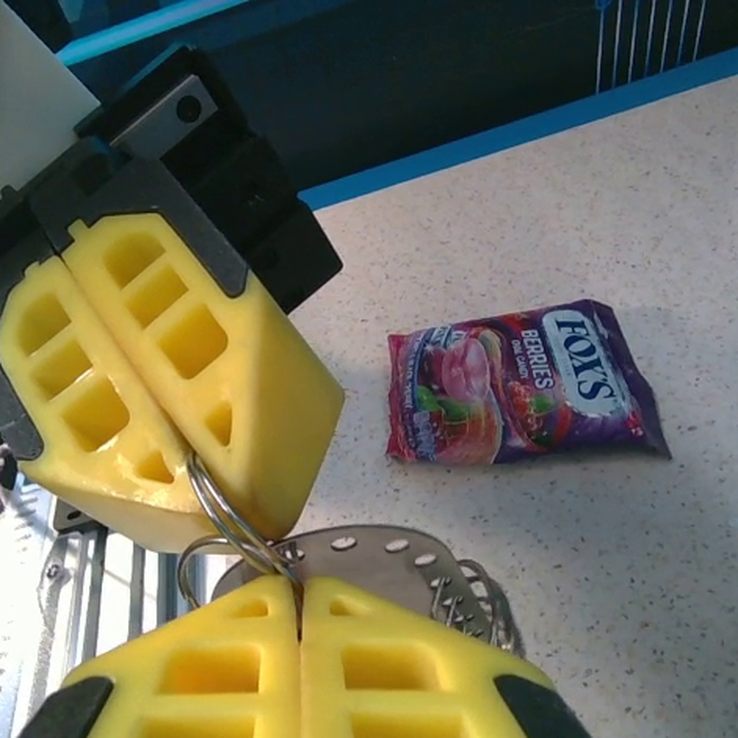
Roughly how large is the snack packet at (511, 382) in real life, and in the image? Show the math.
Physical size ≈ 16.0 cm
Edges: (391, 388), (641, 376)
Size in the image = √((641 − 391)² + (388 − 376)²) = 250 px
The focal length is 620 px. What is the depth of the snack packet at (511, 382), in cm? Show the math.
Depth = focal length × physical size ÷ size in the image = 620 × 16.0 ÷ 250 = 39.7 cm
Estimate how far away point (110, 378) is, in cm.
10.1
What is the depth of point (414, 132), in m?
0.702
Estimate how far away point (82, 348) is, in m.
0.105
